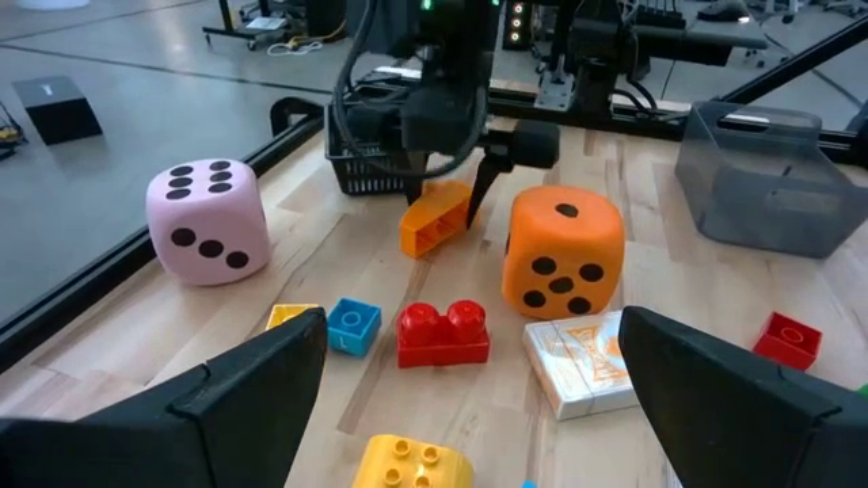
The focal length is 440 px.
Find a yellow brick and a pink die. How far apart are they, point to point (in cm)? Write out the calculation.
Yellow brick: pixel (404, 462), depth ≈ 23.2 cm
Pink die: pixel (206, 216), depth ≈ 32.4 cm
Offset in the image plane ≈ 20.6 cm
Depth offset = 32.4 - 23.2 = 9.2 cm
Straight-line distance = √(offset in the image plane² + depth offset²) = √(20.6² + 9.2²) = 22.6 cm
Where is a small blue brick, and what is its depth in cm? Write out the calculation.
Position in the image: (354, 317)
Opposite edges: (344, 351), (360, 303)
Span in the image = √((360 - 344)² + (351 - 303)²) = 51 px
True span ≈ 3.7 cm
Depth = focal length × true span / span in the image = 440 × 3.7 / 51 = 31.9 cm
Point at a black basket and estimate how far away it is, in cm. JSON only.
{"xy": [362, 180], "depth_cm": 46.8}
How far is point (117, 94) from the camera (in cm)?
307.3
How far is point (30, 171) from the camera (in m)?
2.23
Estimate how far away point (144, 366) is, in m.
0.30
